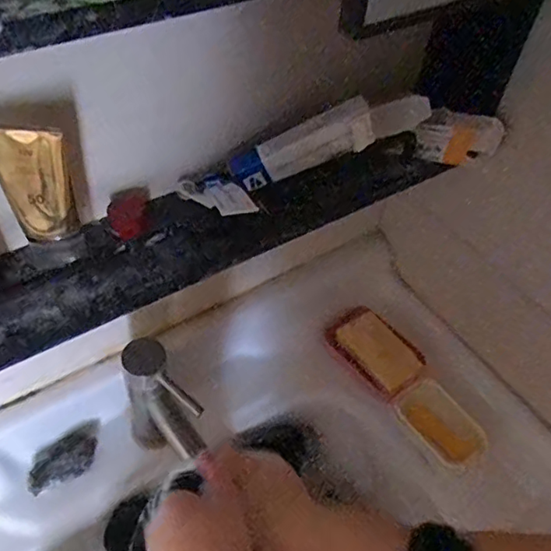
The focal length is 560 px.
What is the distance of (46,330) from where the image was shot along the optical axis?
0.433 meters

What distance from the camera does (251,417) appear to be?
721 millimetres

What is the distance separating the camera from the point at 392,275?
82.5cm

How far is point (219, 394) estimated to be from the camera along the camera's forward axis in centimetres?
71.3

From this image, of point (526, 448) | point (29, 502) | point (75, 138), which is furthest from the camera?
point (526, 448)

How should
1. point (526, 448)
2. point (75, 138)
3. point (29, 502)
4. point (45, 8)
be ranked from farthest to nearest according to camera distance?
1. point (526, 448)
2. point (29, 502)
3. point (75, 138)
4. point (45, 8)

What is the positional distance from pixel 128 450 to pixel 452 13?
574 millimetres

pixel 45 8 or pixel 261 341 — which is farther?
pixel 261 341

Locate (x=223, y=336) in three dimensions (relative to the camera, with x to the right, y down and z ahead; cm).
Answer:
(-6.8, 8.0, 73.3)

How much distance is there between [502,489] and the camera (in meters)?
0.679

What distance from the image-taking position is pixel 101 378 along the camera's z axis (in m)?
0.669

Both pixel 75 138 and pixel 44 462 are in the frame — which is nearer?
pixel 75 138

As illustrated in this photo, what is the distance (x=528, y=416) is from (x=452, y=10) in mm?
491

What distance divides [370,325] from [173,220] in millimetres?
378

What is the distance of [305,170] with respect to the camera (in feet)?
1.676

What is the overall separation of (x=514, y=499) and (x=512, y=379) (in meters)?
0.143

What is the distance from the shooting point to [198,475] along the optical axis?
0.389 m

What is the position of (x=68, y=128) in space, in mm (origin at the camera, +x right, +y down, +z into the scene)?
(-159, -113, 429)

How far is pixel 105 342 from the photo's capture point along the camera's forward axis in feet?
2.180

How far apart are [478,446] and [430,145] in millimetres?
384

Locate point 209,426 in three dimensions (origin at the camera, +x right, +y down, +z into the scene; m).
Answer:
(-0.082, 0.187, 0.695)

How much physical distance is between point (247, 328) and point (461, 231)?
0.995 feet
